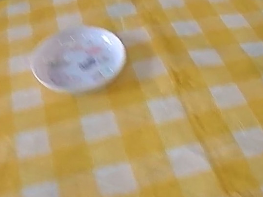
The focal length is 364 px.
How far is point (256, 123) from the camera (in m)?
0.34
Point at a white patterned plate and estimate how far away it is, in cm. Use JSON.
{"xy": [78, 66], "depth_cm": 36.2}
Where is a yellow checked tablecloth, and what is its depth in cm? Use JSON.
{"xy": [217, 115], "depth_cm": 33.9}
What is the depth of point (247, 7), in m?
0.45
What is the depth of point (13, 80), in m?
0.35
